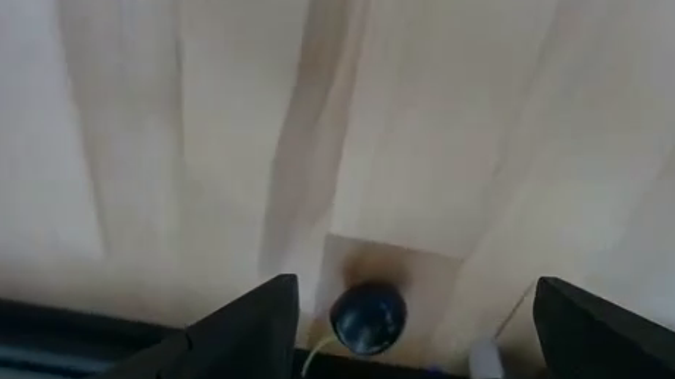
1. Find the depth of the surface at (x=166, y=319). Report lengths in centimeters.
15.9 centimeters.
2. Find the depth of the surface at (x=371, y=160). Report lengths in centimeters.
12.4 centimeters.
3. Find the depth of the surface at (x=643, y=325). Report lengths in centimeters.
7.2 centimeters.
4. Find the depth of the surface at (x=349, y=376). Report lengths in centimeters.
15.7 centimeters.
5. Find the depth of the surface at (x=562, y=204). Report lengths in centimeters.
12.6 centimeters.
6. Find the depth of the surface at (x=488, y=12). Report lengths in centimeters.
10.4 centimeters.
